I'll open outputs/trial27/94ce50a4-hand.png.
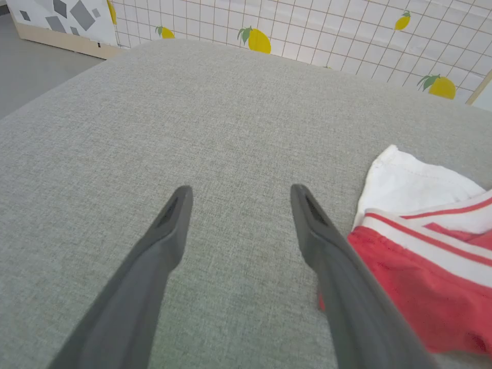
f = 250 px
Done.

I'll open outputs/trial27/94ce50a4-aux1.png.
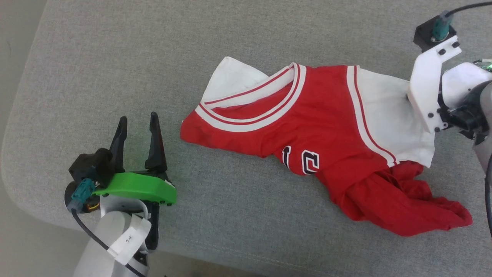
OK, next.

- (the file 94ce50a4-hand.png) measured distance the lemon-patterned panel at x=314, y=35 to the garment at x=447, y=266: 0.81 m
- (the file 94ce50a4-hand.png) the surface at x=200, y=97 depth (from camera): 0.24 m
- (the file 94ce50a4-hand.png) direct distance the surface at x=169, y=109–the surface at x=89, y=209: 0.11 m
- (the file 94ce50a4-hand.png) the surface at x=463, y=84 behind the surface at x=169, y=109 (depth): 0.52 m
